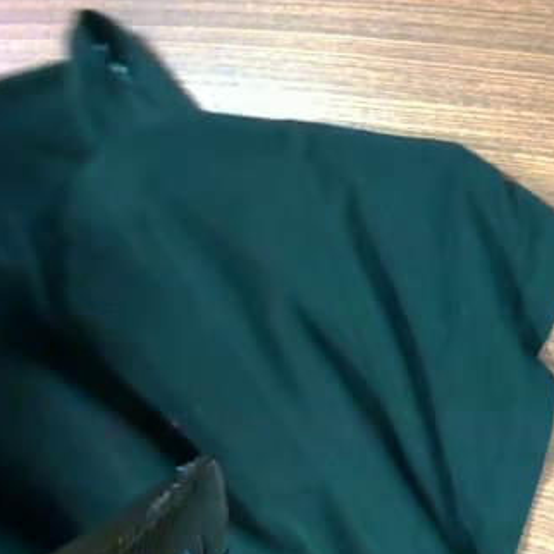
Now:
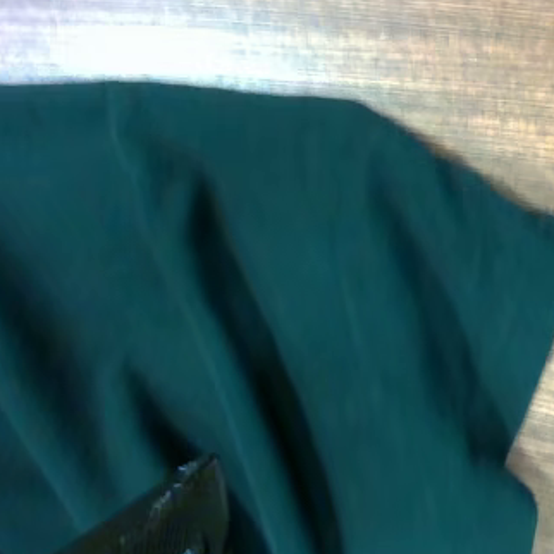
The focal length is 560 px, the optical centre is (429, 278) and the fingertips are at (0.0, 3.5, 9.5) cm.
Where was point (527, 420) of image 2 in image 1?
[551, 333]
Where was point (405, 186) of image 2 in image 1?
[485, 197]
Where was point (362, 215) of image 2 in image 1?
[458, 213]
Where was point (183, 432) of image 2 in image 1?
[329, 345]
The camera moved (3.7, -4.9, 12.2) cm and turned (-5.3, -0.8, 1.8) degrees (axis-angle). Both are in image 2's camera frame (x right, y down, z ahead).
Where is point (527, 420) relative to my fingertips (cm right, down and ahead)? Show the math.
In image 1: (551, 333)
Lens distortion: small
Corrected for the turn = (551, 333) rotated by (5.3, 0.8, -1.8) degrees = (560, 277)
Parallax in y = 277 - 420 = -143 px
Pixels from centre = 277 - 278 = -1 px
Depth = (focal length * move down - pixels from centre * move ahead) / parallax = (560 * (-4.9) - (-1) * 12.2) / (-143) = (-2744 - (-12.2)) / (-143) = -2731.8 / (-143) = 19.1 cm
Right of the camera = (x - centre x) * depth / focal length = (527 - 429) * 19.1 / 560 = 3.3 cm
Down from the camera = (y - centre y) * depth / focal length = (420 - 278) * 19.1 / 560 = 4.8 cm
From the fingertips = (right, down, depth) - fingertips = (3.3, 4.8, 19.1) - (0.0, 3.5, 9.5) = (3.3, 1.3, 9.6) cm
Is that point where the fingertips would close? no
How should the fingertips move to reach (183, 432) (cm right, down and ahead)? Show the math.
In image 1: (329, 345)
Lens distortion: small
Corrected for the turn = (329, 345) rotated by (5.3, 0.8, -1.8) degrees = (339, 296)
Parallax in x = 339 - 183 = 156 px
Pixels from centre = 339 - 429 = -90 px
Depth = (focal length * move right - pixels from centre * move ahead) / parallax = (560 * 3.7 - (-90) * 12.2) / 156 = (2072 - (-1098)) / 156 = 3170 / 156 = 20.3 cm
Right of the camera = (x - centre x) * depth / focal length = (183 - 429) * 20.3 / 560 = -8.9 cm
Down from the camera = (y - centre y) * depth / focal length = (432 - 278) * 20.3 / 560 = 5.6 cm
From the fingertips = (right, down, depth) - fingertips = (-8.9, 5.6, 20.3) - (0.0, 3.5, 9.5) = (-8.9, 2.1, 10.8) cm
Is that point where the fingertips would close? no
